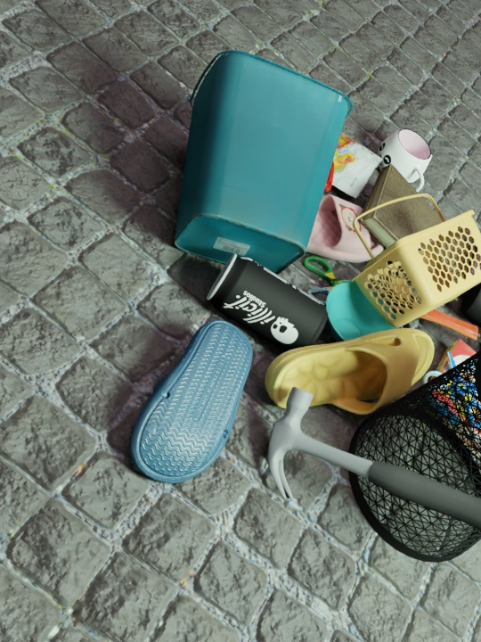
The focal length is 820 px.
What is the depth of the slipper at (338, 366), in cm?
107.3
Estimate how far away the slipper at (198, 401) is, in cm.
94.8
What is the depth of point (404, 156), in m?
1.396
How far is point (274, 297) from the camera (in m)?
1.033
